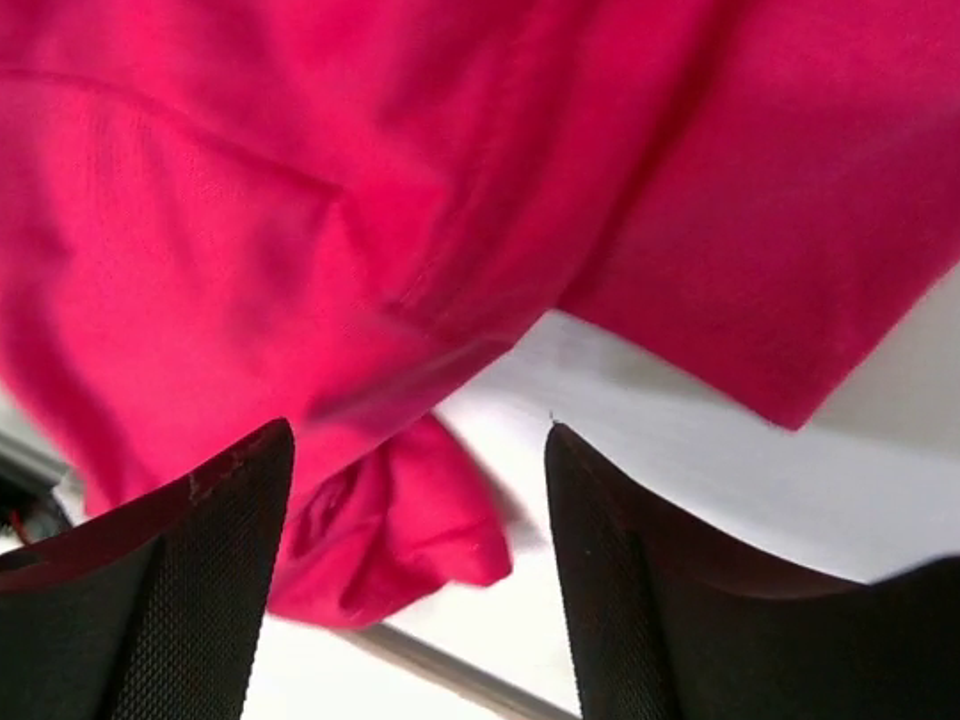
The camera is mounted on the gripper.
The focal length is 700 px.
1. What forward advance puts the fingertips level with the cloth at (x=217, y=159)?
1.4 inches
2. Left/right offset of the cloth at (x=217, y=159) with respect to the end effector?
left: 1.5 inches
